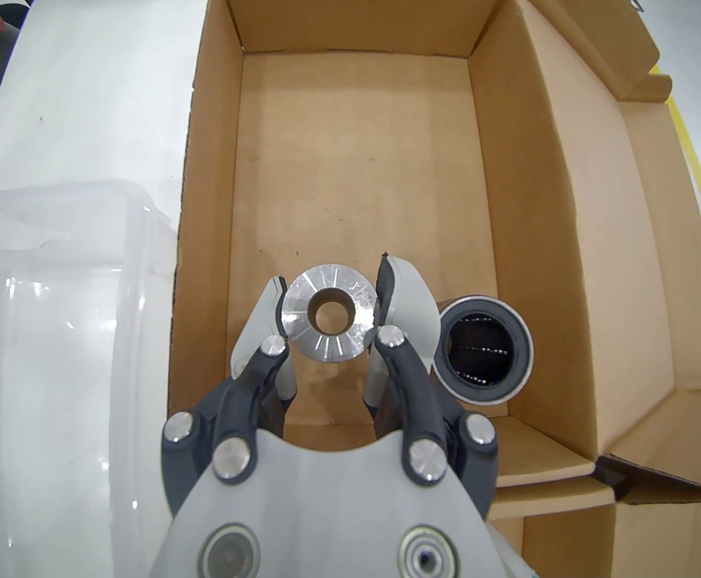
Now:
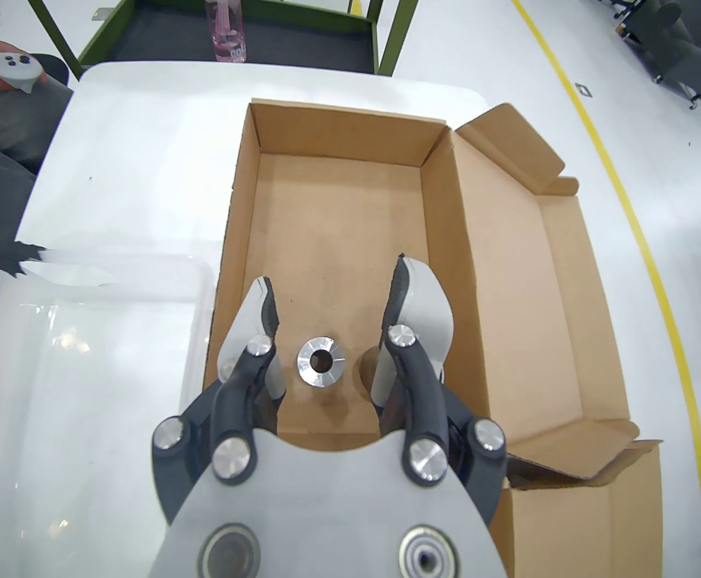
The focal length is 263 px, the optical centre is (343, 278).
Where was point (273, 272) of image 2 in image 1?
[270, 215]
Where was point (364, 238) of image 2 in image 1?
[393, 162]
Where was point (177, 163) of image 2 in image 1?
[139, 83]
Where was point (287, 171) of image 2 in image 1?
[281, 76]
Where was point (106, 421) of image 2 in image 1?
[83, 413]
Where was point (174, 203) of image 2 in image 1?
[138, 135]
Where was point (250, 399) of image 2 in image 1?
on the gripper
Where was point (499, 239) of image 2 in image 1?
[594, 148]
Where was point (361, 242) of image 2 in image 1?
[389, 167]
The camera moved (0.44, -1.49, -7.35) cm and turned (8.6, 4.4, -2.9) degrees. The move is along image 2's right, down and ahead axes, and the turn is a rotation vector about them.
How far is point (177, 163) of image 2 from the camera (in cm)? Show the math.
Match in image 1: (139, 83)
Lens distortion: too large to triangulate
Depth ≈ 30.4 cm
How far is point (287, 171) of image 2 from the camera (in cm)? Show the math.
Match in image 1: (281, 76)
Lens distortion: too large to triangulate
Depth ≈ 31.1 cm
